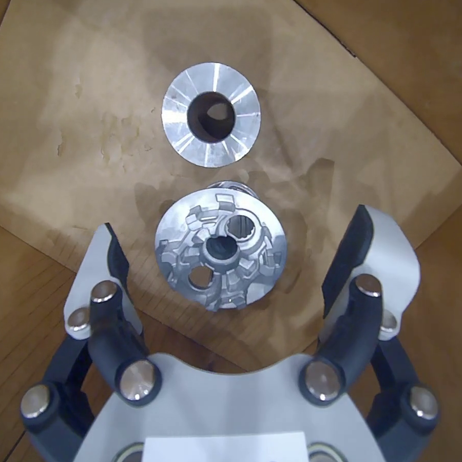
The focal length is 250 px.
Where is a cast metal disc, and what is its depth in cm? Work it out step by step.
Location: (219, 258)
Edges: (192, 193), (250, 303)
Span in pixels = √((250 - 192)² + (303 - 193)²) = 124 px
Physical span ≈ 5.4 cm
Depth = focal length × physical span / span in pixels = 250 × 5.4 / 124 = 10.9 cm
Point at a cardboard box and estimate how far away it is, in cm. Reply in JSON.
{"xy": [435, 32], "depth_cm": 7.3}
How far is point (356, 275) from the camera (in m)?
0.073
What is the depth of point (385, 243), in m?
0.077
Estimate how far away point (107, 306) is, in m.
0.079
